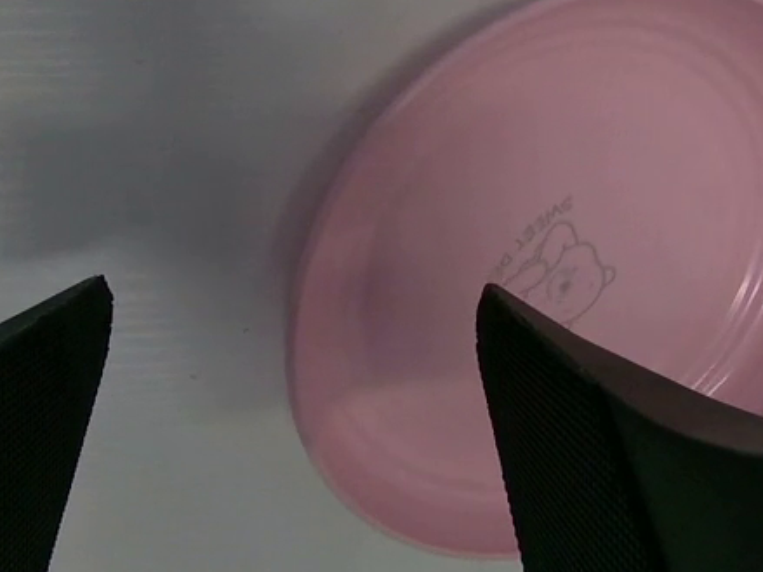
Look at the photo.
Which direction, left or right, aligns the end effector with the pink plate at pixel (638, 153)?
Right!
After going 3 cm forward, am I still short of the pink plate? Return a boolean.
true
